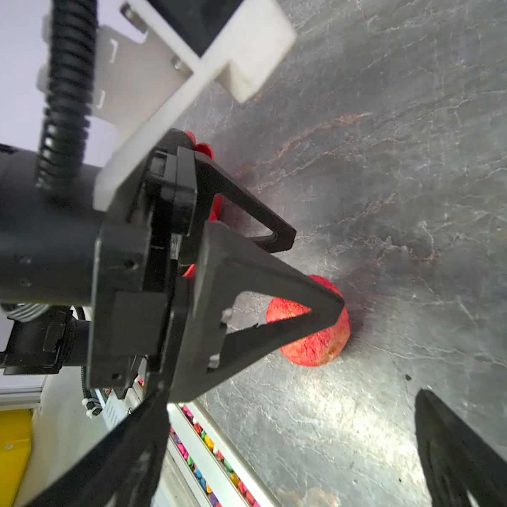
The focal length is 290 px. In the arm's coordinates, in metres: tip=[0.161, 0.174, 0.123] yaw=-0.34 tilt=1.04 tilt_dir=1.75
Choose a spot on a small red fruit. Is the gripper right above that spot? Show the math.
Small red fruit: pixel (316, 349)
Going straight down, the gripper lands at: (406, 386)
Error right in the picture ≈ -0.038 m
Error up in the picture ≈ 0.020 m
Picture right, in the arm's axes = (cos(yaw), sin(yaw)) = (cos(-0.34), sin(-0.34)) = (0.943, -0.333)
Picture up, in the arm's axes = (-sin(yaw), cos(yaw)) = (0.333, 0.943)
Move = error right · picture right + error up · picture up = -0.038 · (0.943, -0.333) + 0.020 · (0.333, 0.943) = (-0.029, 0.032) m
Goal = tip + move = (0.161, 0.174) + (-0.029, 0.032) = (0.132, 0.206) m
Distance to move = √((-0.029)² + 0.032²) = 0.043 m
Lined up (within 0.02 m)? 0.043 ≥ 0.02, so no
